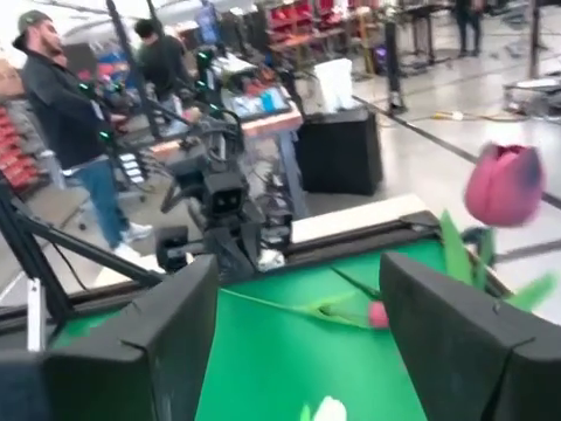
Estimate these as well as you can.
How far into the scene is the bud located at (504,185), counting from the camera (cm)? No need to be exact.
Approximately 20 centimetres.
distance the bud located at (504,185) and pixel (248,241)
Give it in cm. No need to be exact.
About 32 centimetres apart.
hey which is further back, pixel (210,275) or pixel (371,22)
Pixel (371,22) is the more distant one.
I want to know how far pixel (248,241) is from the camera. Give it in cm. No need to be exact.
Estimated at 48 centimetres.
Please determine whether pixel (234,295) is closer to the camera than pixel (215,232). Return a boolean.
false
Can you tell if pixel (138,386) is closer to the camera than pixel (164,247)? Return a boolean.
true
